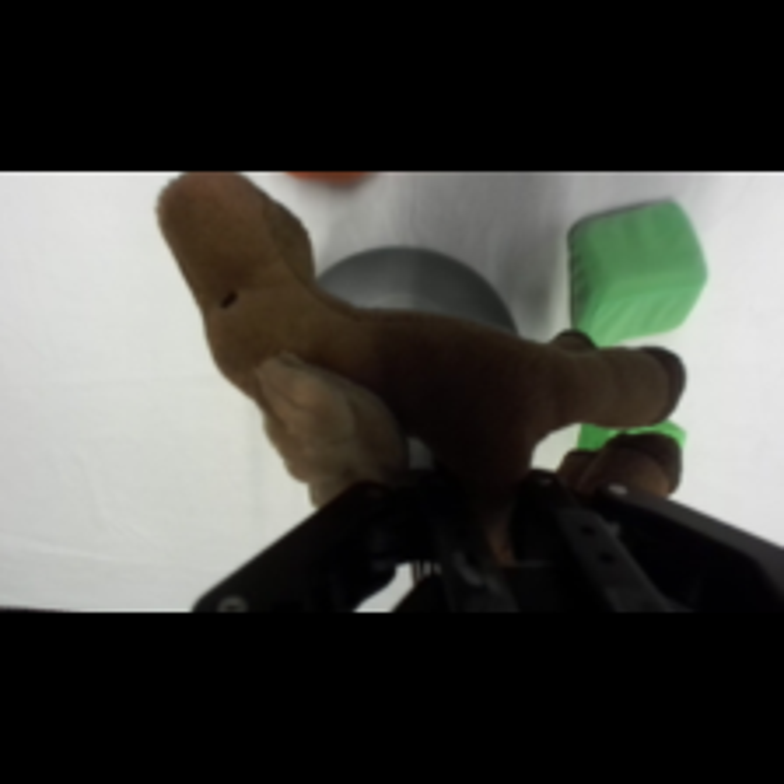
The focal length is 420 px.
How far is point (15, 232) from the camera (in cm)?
35.0
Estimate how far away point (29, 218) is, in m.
0.346
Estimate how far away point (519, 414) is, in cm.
12.3
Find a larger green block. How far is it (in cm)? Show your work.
Location: (635, 274)
Opposite edges: (620, 212), (650, 334)
Span in the image = sqrt((650 - 620)^2 + (334 - 212)^2) = 126 px
Physical span: about 9.3 cm
Depth = focal length * physical span / span in the image = 420 * 9.3 / 126 = 31.0 cm
